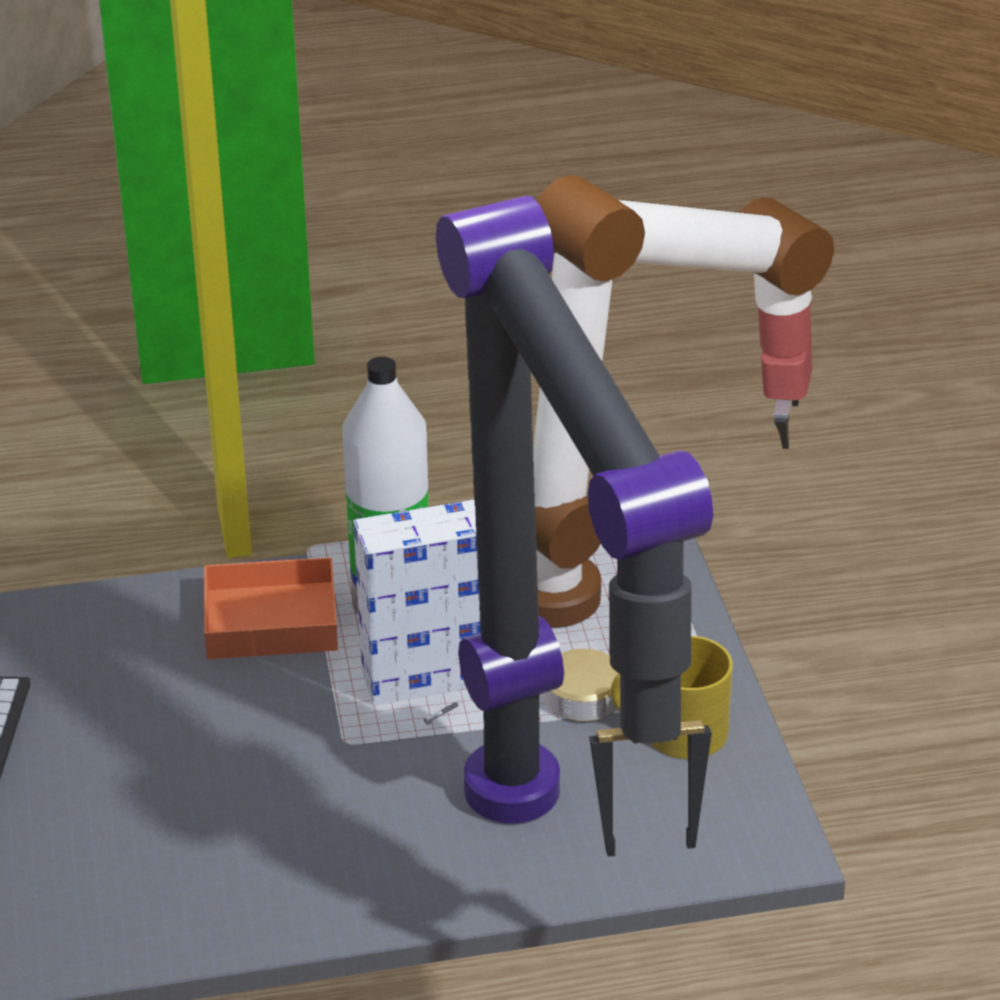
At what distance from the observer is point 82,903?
7.922 feet

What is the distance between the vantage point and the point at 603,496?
2071 mm

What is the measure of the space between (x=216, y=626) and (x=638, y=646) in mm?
771

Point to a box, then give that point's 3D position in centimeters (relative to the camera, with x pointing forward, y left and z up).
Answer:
(416, 599), at (257.4, 8.5, -10.2)

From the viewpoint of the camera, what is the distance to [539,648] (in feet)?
7.895

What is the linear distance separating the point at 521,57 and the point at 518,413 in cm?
370.9

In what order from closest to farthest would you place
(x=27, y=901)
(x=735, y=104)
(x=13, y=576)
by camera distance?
(x=27, y=901) < (x=13, y=576) < (x=735, y=104)

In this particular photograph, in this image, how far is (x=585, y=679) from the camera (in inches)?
103.10

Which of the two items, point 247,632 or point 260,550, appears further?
point 260,550

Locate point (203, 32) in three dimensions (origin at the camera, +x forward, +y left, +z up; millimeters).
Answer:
(3731, 439, 692)

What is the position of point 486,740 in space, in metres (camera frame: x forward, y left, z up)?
(2.475, 0.013, -0.236)

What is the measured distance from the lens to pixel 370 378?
8.529 ft

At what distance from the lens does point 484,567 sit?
7.708ft

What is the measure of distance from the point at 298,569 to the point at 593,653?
36.1 cm

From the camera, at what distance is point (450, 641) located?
8.590 feet

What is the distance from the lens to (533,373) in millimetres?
2139

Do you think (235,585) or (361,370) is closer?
(235,585)

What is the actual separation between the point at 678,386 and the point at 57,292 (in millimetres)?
1266

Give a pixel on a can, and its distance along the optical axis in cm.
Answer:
[583, 686], 261.0 cm
